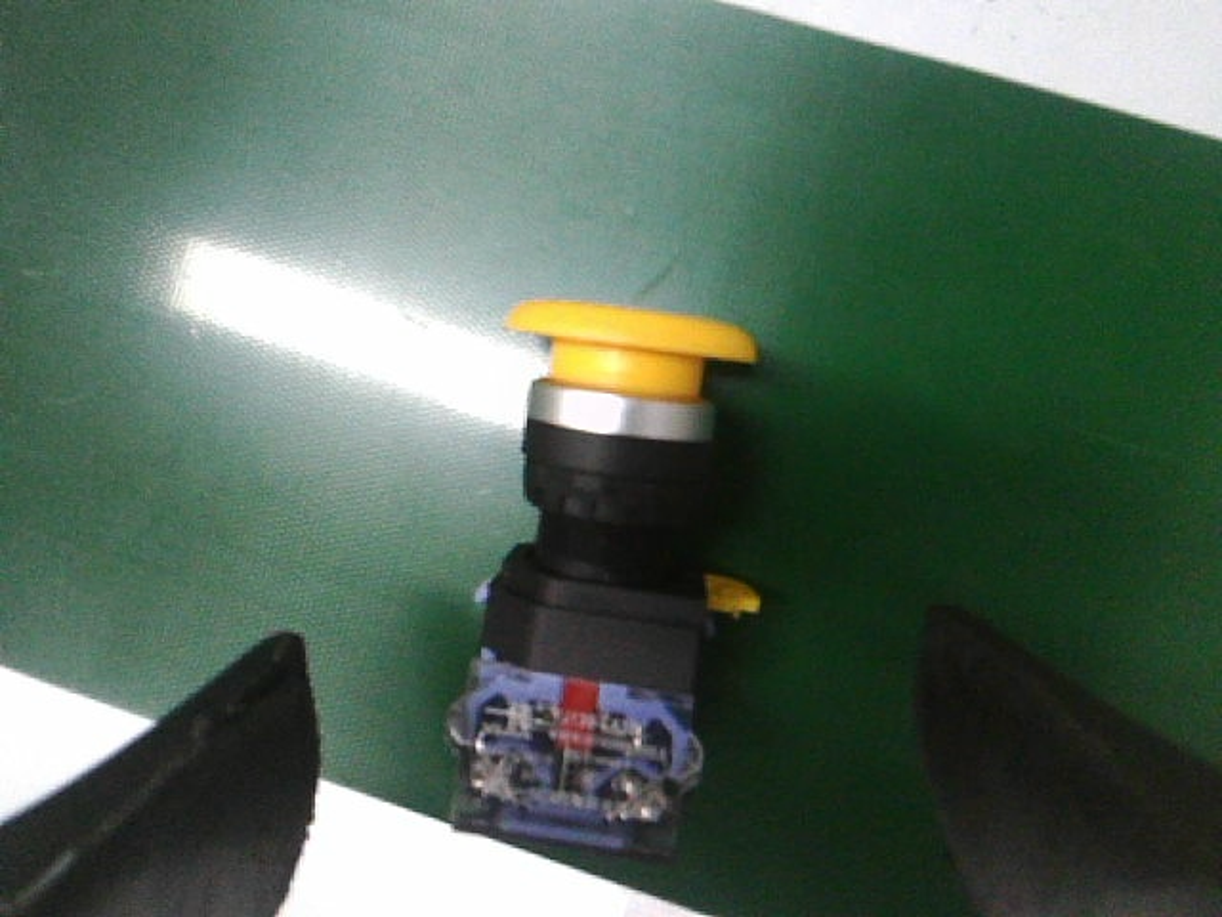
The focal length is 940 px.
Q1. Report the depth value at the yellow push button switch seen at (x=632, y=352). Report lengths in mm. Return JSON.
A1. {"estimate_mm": 131}

